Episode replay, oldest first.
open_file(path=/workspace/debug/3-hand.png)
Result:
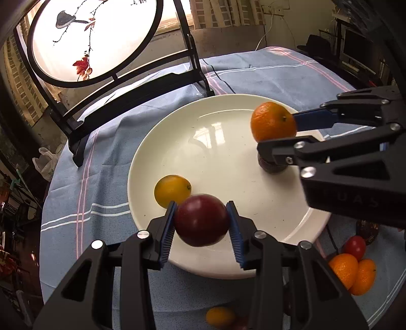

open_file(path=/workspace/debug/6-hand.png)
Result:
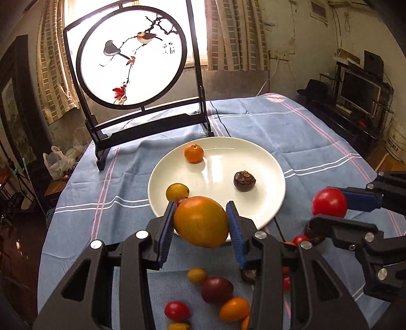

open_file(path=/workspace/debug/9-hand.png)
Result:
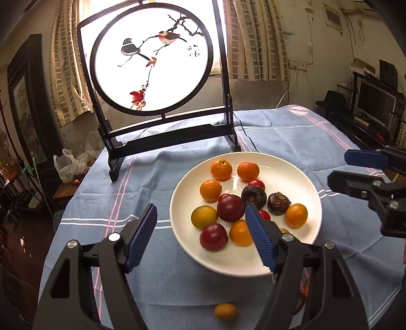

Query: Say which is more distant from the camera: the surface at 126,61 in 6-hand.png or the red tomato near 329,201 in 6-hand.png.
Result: surface at 126,61 in 6-hand.png
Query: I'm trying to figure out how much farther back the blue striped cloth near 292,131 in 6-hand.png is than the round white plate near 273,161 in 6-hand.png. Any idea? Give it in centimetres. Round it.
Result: 13
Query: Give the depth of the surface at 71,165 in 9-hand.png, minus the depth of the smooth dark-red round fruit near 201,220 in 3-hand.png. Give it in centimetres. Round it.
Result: 73
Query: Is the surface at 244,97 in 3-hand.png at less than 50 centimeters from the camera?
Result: Yes.
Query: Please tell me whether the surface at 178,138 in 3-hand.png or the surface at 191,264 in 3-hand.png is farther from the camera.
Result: surface at 178,138 in 3-hand.png
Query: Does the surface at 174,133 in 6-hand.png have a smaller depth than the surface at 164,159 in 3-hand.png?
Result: No.
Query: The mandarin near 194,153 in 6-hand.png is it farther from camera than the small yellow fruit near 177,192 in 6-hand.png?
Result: Yes.
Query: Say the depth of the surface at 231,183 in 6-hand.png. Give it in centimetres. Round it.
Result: 30
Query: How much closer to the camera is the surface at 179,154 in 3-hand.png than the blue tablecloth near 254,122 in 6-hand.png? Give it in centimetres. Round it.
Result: 26
